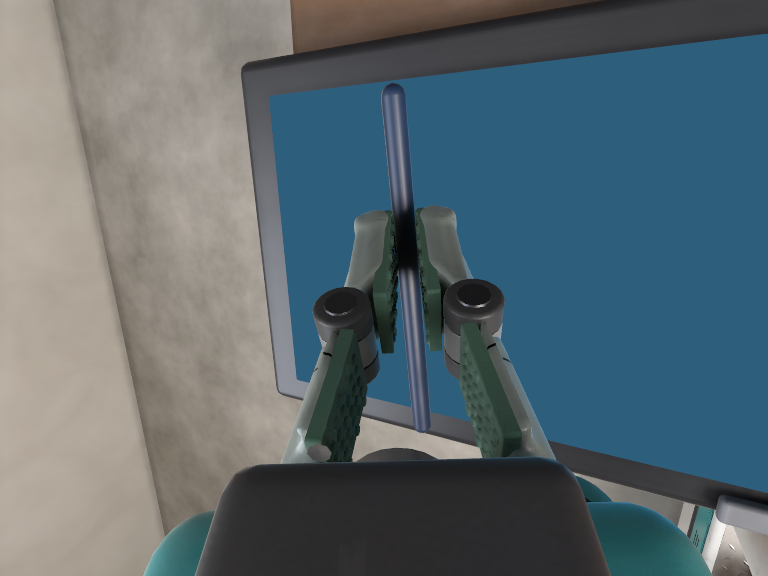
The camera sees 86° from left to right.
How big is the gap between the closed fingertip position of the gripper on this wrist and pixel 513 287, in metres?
0.118

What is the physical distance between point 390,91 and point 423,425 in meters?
0.131

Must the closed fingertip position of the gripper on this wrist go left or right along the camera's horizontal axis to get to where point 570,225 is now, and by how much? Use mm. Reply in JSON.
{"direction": "right", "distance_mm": 89}

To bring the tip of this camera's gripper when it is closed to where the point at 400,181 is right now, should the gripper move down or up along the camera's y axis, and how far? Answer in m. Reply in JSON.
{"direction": "up", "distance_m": 0.027}

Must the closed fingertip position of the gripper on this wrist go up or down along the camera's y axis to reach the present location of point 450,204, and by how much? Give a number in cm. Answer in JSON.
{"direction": "up", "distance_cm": 4.0}

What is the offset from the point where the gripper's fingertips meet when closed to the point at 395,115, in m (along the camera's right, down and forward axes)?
(-0.004, -0.046, -0.006)

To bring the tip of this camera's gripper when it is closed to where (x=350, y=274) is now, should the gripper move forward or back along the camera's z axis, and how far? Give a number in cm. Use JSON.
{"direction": "back", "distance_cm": 2.1}

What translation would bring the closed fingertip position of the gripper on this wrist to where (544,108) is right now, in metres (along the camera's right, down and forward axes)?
(0.072, -0.080, 0.066)

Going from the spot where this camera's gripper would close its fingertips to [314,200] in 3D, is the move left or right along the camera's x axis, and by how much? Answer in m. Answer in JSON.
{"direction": "left", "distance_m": 0.054}

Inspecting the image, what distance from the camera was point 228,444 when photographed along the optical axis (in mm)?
1860

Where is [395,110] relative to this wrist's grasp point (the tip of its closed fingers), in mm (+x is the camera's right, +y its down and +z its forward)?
(-4, -48, -6)

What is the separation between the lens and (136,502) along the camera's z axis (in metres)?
2.174

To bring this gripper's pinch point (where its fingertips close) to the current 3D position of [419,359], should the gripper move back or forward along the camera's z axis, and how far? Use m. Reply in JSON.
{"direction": "forward", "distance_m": 0.028}

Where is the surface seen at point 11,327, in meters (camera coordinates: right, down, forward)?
(-1.448, 0.154, 1.589)

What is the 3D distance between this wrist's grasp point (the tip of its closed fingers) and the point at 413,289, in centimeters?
2.0

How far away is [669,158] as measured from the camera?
0.186m

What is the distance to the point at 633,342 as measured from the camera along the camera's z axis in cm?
21.3

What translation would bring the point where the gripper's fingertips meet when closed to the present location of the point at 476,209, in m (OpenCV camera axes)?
(0.044, -0.036, 0.094)
